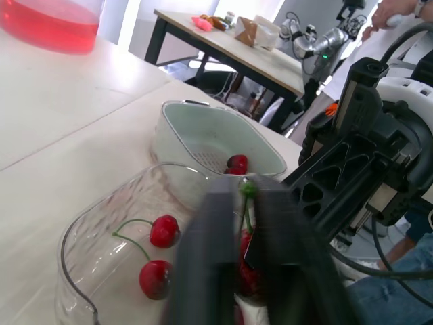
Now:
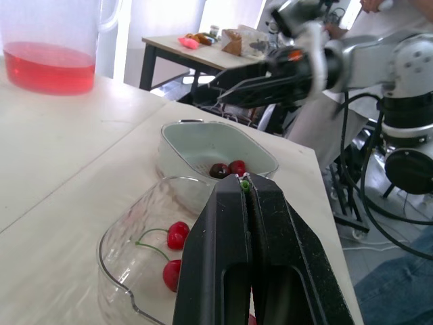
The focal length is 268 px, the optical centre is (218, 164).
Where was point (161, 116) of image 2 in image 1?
[163, 94]
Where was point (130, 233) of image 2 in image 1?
[107, 222]
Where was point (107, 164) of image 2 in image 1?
[94, 135]
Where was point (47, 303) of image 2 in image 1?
out of view
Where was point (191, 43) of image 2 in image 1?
[205, 25]
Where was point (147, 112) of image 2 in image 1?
[148, 87]
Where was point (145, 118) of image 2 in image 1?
[145, 92]
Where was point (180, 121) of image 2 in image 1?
[185, 101]
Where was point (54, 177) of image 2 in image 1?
[29, 141]
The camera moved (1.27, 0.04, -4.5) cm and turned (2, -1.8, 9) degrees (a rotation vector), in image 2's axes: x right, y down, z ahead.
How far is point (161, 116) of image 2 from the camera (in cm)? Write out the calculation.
Same point in image 1: (163, 94)
Lens distortion: small
With the camera's turn undone = (163, 94) rotated by (-2, 1.8, -9) degrees = (163, 113)
Shift in y = 113 - 116 = -3 px, too small to triangulate
Depth by eye ≈ 62.0 cm
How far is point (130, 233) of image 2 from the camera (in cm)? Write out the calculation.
Same point in image 1: (107, 222)
Lens distortion: small
With the camera's turn undone = (107, 222) rotated by (-2, 1.8, -9) degrees = (127, 247)
Shift in y = 247 - 233 = 14 px
Pixels from centre = 247 - 164 = 83 px
Depth = (focal length · move down - pixels from centre · move ahead) / shift = (268 · 0.04 - 83 · (-4.5)) / 14 = (10.72 - (-373.5)) / 14 = 384.22 / 14 = 27.4 cm
